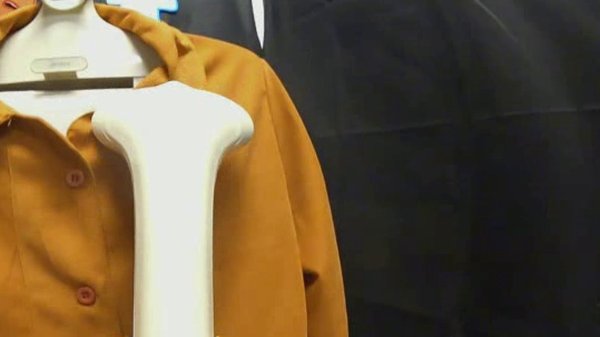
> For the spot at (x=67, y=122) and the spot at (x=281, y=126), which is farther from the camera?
spot at (x=281, y=126)
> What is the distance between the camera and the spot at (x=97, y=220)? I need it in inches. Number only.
9
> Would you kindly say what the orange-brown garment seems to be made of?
It seems to be made of woven fabric.
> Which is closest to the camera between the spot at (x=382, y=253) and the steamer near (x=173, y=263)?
steamer near (x=173, y=263)
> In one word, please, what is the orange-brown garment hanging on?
Hanger
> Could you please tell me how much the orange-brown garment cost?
I can't tell what the garment cost from this photo.
